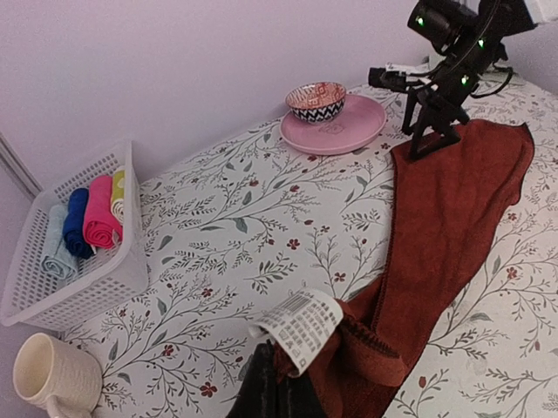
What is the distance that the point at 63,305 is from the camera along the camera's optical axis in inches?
12.12

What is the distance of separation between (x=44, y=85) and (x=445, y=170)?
0.70 metres

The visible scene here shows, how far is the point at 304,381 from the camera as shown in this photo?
68mm

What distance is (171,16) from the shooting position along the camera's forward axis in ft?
1.45

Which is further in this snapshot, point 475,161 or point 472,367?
point 475,161

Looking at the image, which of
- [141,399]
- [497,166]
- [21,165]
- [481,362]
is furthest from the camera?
[21,165]

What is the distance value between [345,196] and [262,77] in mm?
330

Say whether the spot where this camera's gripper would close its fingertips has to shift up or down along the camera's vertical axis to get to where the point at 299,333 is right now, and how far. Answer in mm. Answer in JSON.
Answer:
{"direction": "up", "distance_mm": 18}

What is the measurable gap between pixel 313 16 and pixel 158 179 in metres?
0.47

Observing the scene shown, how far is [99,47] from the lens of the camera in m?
0.42

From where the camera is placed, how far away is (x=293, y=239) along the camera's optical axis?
38.7 cm

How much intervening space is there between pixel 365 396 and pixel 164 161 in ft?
1.87

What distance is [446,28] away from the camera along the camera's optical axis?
294mm

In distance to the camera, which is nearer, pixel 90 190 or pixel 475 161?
pixel 475 161

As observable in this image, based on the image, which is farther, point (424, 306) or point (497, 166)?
point (497, 166)

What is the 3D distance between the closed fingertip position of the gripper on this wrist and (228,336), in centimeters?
24.5

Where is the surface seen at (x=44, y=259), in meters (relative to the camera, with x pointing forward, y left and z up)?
(0.391, 0.393, -0.092)

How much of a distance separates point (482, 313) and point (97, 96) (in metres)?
0.68

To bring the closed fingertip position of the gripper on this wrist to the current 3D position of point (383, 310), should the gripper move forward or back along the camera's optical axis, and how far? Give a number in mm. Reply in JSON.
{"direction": "forward", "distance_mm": 184}

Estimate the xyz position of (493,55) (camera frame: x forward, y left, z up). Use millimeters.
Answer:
(274, -274, 189)

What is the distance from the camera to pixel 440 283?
0.28 m

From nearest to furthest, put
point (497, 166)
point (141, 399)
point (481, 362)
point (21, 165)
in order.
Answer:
point (481, 362), point (141, 399), point (497, 166), point (21, 165)

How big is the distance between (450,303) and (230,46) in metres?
0.56

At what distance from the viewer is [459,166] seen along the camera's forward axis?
1.263ft

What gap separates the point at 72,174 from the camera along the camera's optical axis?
20.34 inches

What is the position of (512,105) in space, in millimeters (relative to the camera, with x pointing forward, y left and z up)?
(462, -492, 207)

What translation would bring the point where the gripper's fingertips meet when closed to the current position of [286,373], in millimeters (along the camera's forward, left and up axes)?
(-22, -2, 6)
